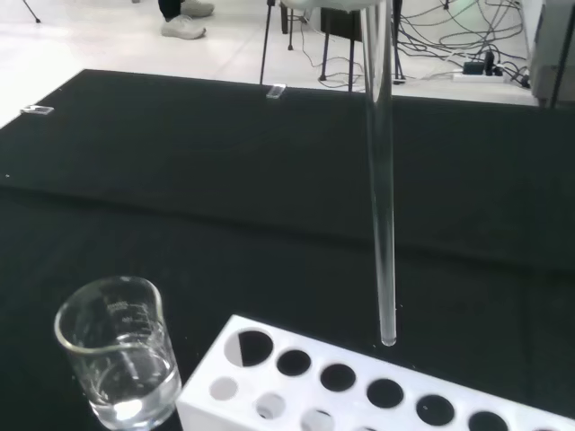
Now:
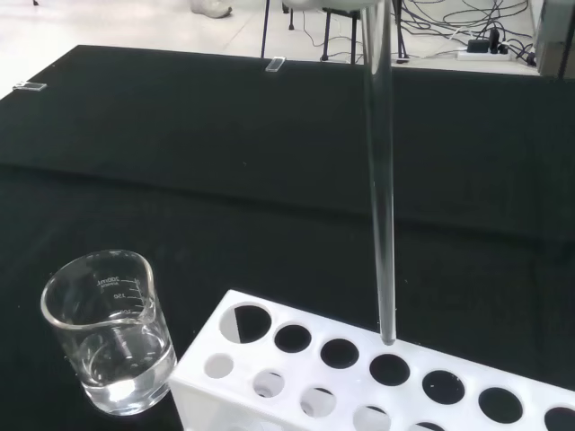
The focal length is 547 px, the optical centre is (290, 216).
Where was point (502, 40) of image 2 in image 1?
[497, 63]
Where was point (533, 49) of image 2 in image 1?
[527, 72]
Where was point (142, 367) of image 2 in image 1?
[148, 388]
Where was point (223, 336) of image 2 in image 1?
[227, 360]
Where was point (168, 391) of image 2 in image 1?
[173, 412]
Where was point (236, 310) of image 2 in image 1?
[240, 335]
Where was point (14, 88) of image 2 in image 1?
[22, 111]
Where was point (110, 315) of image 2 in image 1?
[118, 337]
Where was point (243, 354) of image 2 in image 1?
[247, 377]
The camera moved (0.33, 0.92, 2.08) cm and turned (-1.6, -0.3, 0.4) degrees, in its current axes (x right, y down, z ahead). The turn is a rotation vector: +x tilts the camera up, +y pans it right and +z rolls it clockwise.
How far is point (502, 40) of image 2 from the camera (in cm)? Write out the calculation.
Match in image 1: (497, 63)
Lens distortion: small
Corrected for the turn = (497, 63) rotated by (1.6, 0.3, -0.4) degrees = (501, 45)
Disparity in y = 45 - 40 = 5 px, too small to triangulate
Depth by eye ≈ 258.9 cm
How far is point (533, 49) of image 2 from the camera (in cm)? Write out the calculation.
Match in image 1: (527, 72)
Lens distortion: small
Corrected for the turn = (527, 72) rotated by (1.6, 0.3, -0.4) degrees = (531, 54)
Disparity in y = 54 - 49 = 5 px, too small to triangulate
Depth by eye ≈ 250.0 cm
